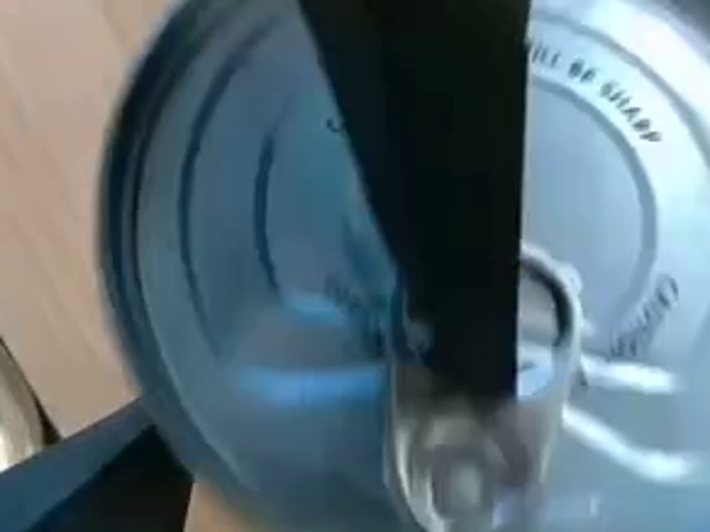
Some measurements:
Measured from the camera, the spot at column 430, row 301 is 0.064 m away.
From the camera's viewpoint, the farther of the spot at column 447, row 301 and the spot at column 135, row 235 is the spot at column 135, row 235.
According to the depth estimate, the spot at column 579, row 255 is 0.081 m from the camera.
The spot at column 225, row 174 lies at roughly 0.089 m from the camera.
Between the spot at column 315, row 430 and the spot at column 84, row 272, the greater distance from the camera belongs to the spot at column 84, row 272.
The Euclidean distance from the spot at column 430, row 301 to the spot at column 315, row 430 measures 0.023 m.
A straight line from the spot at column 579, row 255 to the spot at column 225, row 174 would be 0.039 m long.
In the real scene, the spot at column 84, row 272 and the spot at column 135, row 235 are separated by 0.101 m, point to point.
